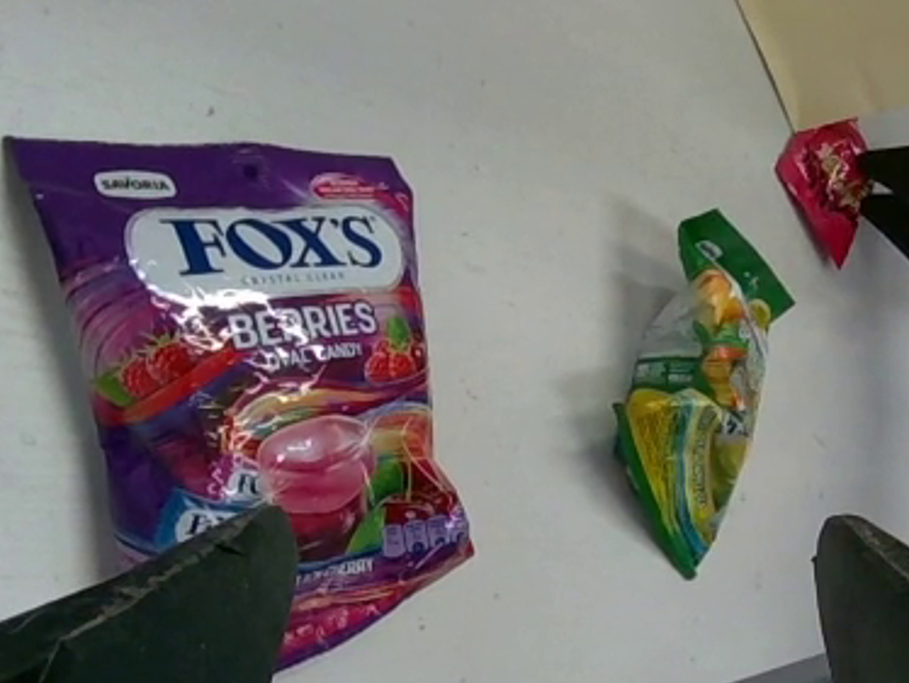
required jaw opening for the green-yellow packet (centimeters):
7
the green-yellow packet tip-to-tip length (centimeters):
15
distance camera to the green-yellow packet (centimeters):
44
